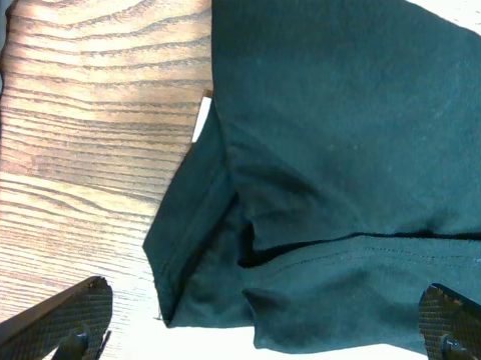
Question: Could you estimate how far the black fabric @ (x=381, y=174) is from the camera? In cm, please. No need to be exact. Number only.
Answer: 18

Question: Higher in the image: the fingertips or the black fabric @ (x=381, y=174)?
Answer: the black fabric @ (x=381, y=174)

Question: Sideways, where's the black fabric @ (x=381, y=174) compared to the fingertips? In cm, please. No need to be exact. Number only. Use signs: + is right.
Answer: 6

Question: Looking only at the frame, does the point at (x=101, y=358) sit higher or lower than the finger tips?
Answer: lower

